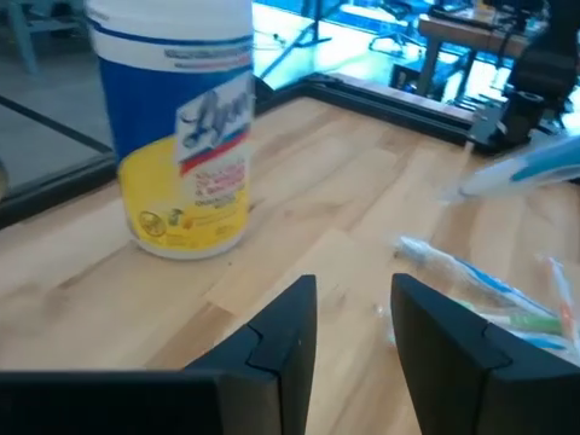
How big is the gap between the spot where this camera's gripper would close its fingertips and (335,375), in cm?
18.3

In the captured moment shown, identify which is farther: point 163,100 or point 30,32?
point 30,32

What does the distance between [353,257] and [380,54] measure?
3.643 meters

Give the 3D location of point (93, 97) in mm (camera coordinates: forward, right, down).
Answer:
(2877, -1379, -849)

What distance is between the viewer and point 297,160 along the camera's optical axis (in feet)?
1.692

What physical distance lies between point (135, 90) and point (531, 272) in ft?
1.249

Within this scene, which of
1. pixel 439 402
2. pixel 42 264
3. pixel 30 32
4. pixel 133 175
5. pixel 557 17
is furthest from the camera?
pixel 30 32

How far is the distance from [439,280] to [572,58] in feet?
1.194

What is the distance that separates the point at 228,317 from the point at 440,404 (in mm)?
244

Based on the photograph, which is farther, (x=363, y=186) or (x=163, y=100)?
(x=363, y=186)

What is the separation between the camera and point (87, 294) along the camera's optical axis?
1.017 ft

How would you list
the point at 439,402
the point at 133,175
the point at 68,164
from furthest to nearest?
the point at 68,164
the point at 133,175
the point at 439,402

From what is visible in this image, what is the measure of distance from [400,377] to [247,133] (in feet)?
0.707

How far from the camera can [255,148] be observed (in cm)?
53.4

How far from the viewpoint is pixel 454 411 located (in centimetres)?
6.7

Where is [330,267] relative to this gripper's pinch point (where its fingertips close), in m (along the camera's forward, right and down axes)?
(0.245, 0.018, 0.025)

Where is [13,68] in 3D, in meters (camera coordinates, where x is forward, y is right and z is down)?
(3.189, -2.121, -1.152)

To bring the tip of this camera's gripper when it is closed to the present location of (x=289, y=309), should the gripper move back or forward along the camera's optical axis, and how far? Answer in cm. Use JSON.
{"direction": "back", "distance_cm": 2.8}

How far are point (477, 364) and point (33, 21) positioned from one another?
4151mm

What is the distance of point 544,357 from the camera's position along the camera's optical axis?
0.193 feet

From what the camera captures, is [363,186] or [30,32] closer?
[363,186]

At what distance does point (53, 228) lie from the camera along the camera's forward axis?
0.368 metres

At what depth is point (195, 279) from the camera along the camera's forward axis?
0.331m

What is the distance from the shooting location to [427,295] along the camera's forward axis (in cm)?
8.8

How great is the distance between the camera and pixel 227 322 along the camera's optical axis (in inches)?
11.73

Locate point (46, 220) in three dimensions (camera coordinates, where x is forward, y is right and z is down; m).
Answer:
(0.376, -0.222, 0.003)

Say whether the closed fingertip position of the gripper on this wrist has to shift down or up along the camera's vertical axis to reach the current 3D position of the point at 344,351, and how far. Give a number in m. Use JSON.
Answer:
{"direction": "down", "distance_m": 0.078}
